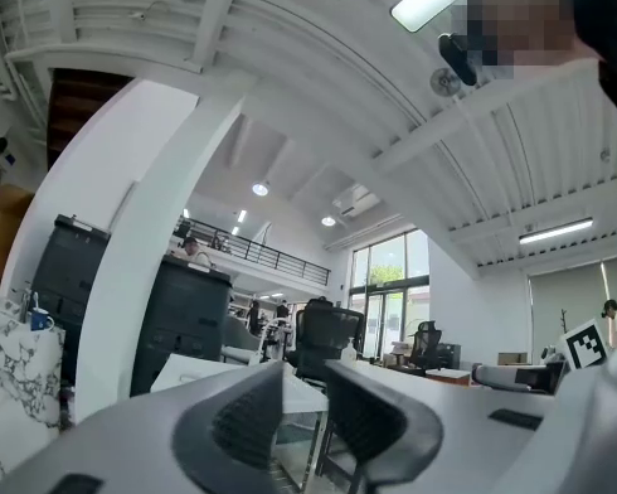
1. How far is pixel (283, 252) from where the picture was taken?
It's 660.3cm away.
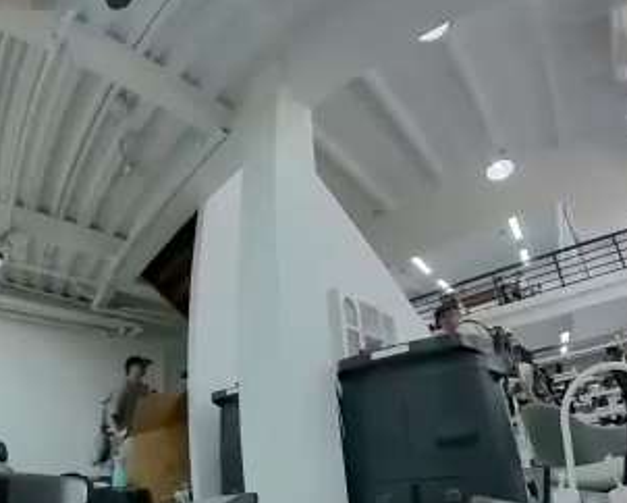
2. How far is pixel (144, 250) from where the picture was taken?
It's 265.7cm away.
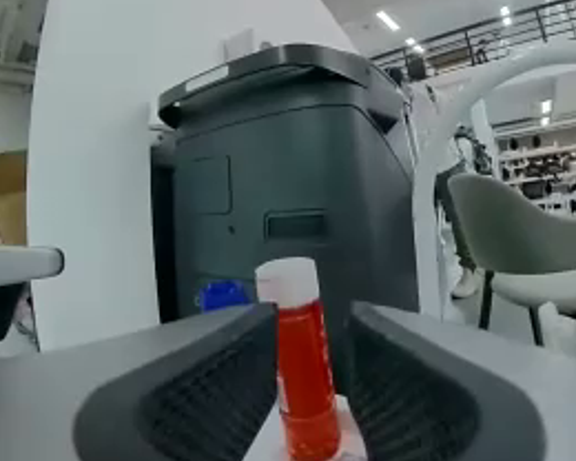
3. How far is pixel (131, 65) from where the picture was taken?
It's 69.1cm away.
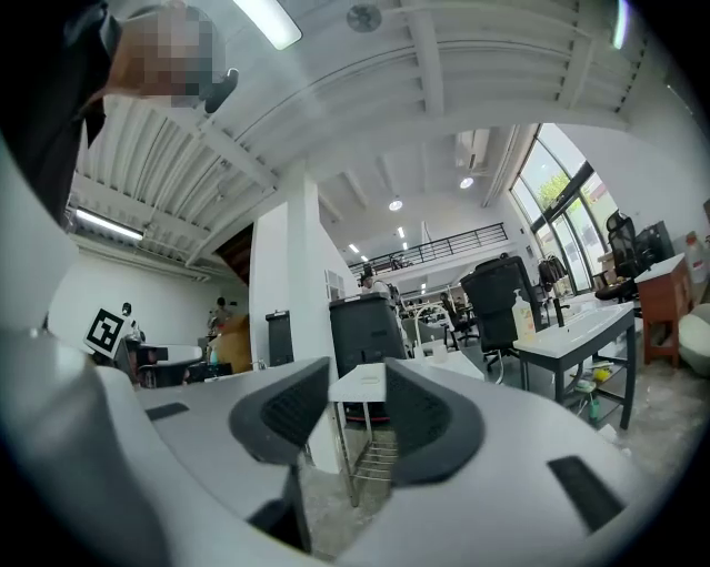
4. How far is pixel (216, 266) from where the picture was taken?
It's 316.3cm away.
